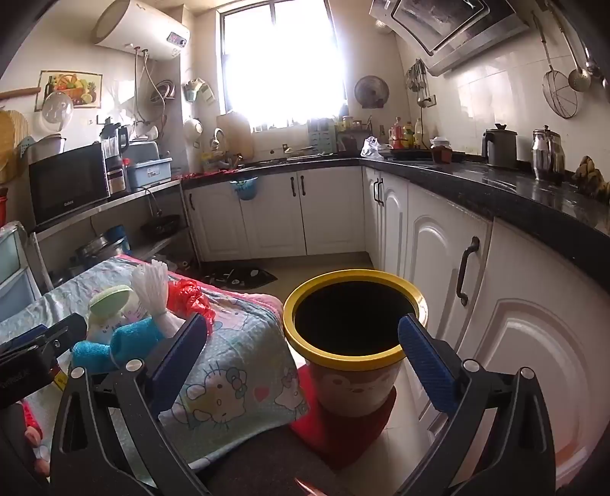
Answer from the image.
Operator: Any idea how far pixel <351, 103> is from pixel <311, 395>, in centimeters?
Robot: approximately 200.9 cm
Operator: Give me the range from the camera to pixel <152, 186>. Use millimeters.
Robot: approximately 1210 mm
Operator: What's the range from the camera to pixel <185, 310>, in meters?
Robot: approximately 0.318 m
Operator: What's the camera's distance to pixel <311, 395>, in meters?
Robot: approximately 0.474 m
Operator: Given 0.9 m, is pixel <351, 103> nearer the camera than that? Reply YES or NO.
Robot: NO
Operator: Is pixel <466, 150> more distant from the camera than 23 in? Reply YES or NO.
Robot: YES
